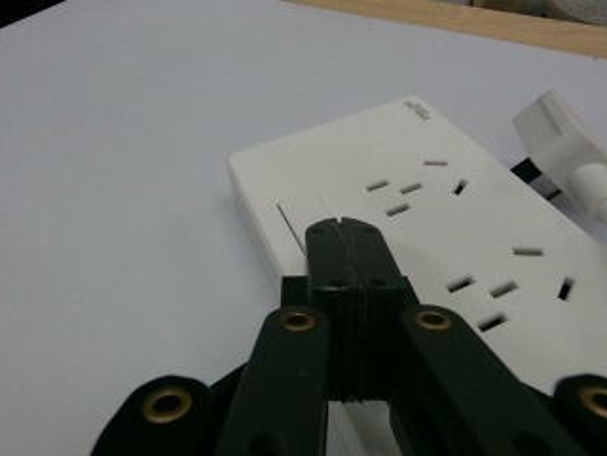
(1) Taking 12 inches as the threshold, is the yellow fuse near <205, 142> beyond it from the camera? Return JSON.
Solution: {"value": null}
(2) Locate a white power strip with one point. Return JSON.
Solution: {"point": [431, 219]}
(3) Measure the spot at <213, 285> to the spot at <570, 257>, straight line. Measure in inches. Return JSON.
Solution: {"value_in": 4.4}
